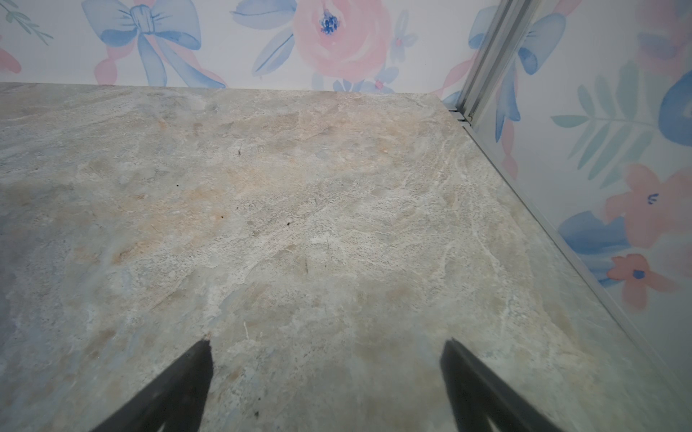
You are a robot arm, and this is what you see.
the spot at column 52, row 229 distance to camera (centimetres) = 20
the spot at column 74, row 374 distance from the spot at column 52, row 229 (centimetres) = 13
the spot at column 262, row 220 depth value (centimetres) = 22
closer to viewer the spot at column 273, row 339 vs the spot at column 53, row 217 = spot at column 273, row 339
